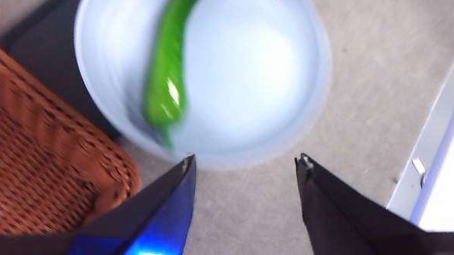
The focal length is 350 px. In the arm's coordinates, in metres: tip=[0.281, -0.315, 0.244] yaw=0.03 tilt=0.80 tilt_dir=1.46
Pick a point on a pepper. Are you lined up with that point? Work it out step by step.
Pepper: pixel (164, 99)
Where the gripper would land if lowered straight down: (217, 221)
Offset right in the picture: about -0.047 m
Offset up in the picture: about 0.075 m
Picture right, in the arm's axes = (cos(yaw), sin(yaw)) = (cos(0.03), sin(0.03)) = (1.000, 0.030)
Picture up, in the arm's axes = (-sin(yaw), cos(yaw)) = (-0.030, 1.000)
Move = offset right * picture right + offset up * picture up = -0.047 * (1.000, 0.030) + 0.075 * (-0.030, 1.000) = (-0.049, 0.074) m
Target = tip + move = (0.281, -0.315) + (-0.049, 0.074) = (0.232, -0.241) m
Length of the move = sqrt((-0.049)^2 + 0.074^2) = 0.089 m
Lined up (within 0.02 m)? 0.089 >= 0.02, so no
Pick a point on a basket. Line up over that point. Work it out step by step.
Basket: pixel (63, 173)
Where the gripper would land if lowered straight down: (217, 221)
Offset right in the picture: about -0.143 m
Offset up in the picture: about 0.040 m
Picture right, in the arm's axes = (cos(yaw), sin(yaw)) = (cos(0.03), sin(0.03)) = (1.000, 0.030)
Picture up, in the arm's axes = (-sin(yaw), cos(yaw)) = (-0.030, 1.000)
Move = offset right * picture right + offset up * picture up = -0.143 * (1.000, 0.030) + 0.040 * (-0.030, 1.000) = (-0.144, 0.036) m
Target = tip + move = (0.281, -0.315) + (-0.144, 0.036) = (0.137, -0.279) m
Length of the move = sqrt((-0.144)^2 + 0.036^2) = 0.148 m
Lined up before moving (within 0.02 m)? 0.148 >= 0.02, so no
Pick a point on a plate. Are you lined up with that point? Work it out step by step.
Plate: pixel (258, 53)
Where the gripper would land if lowered straight down: (217, 221)
Offset right in the picture: about 0.034 m
Offset up in the picture: about 0.151 m
Picture right, in the arm's axes = (cos(yaw), sin(yaw)) = (cos(0.03), sin(0.03)) = (1.000, 0.030)
Picture up, in the arm's axes = (-sin(yaw), cos(yaw)) = (-0.030, 1.000)
Move = offset right * picture right + offset up * picture up = 0.034 * (1.000, 0.030) + 0.151 * (-0.030, 1.000) = (0.029, 0.152) m
Target = tip + move = (0.281, -0.315) + (0.029, 0.152) = (0.310, -0.163) m
Length of the move = sqrt(0.029^2 + 0.152^2) = 0.155 m
Lined up (within 0.02 m)? 0.155 >= 0.02, so no
